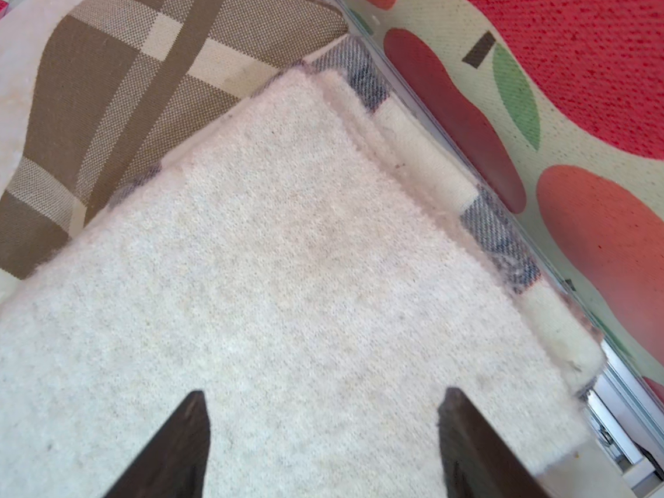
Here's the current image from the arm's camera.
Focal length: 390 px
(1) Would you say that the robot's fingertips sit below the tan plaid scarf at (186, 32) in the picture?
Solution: yes
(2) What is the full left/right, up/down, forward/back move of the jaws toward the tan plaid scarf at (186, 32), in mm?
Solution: left: 104 / up: 56 / forward: 258
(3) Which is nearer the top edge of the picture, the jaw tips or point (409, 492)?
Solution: the jaw tips
